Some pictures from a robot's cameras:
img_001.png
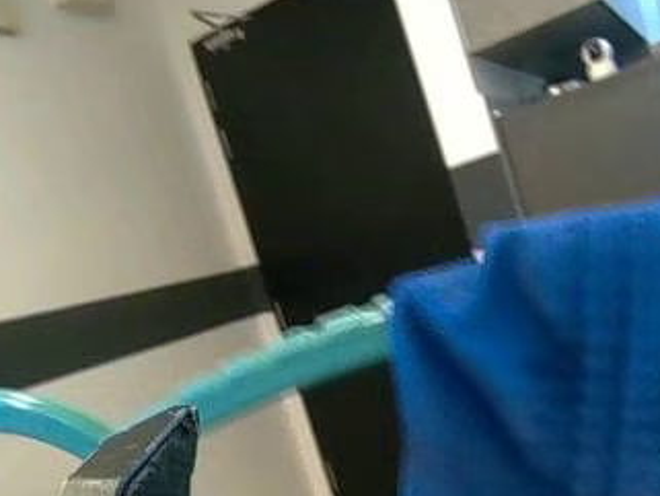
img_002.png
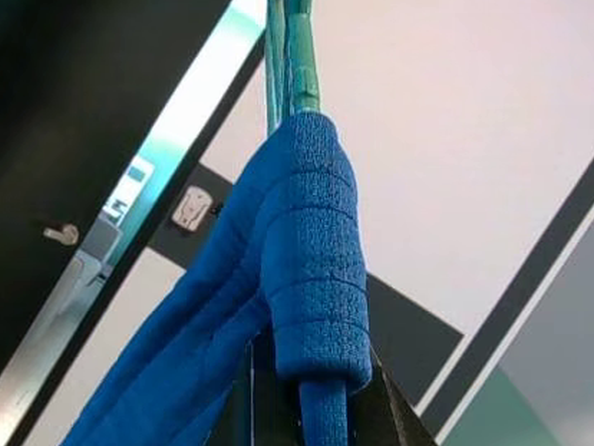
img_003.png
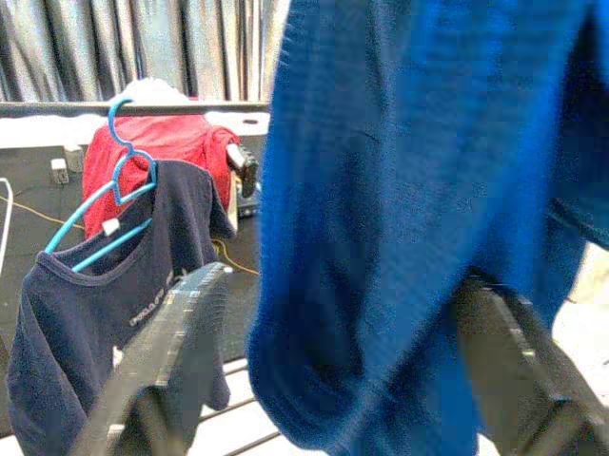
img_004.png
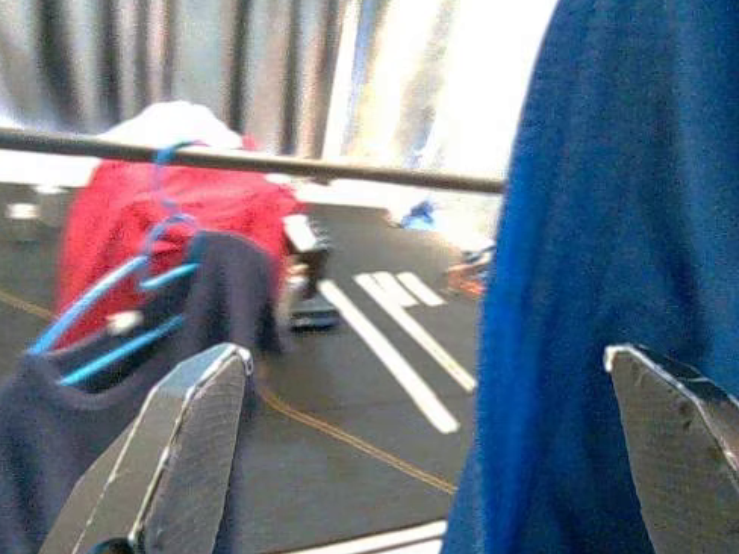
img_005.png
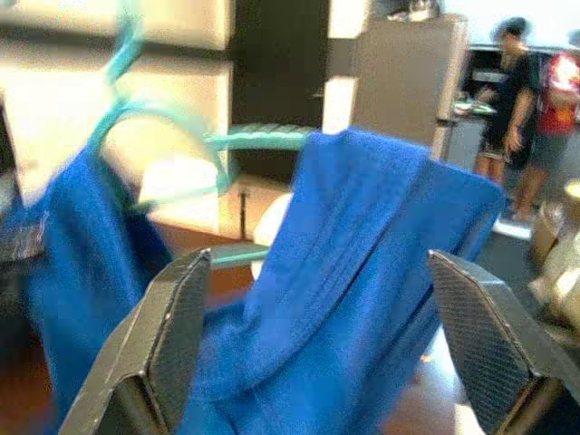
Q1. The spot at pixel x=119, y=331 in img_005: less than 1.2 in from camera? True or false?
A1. false

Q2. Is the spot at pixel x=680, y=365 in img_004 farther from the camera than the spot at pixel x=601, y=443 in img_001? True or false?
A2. false

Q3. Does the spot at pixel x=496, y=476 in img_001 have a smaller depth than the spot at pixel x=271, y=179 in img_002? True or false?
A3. false

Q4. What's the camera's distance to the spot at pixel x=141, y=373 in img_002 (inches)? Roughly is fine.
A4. around 5 in

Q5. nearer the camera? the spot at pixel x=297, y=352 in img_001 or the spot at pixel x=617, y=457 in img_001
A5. the spot at pixel x=617, y=457 in img_001

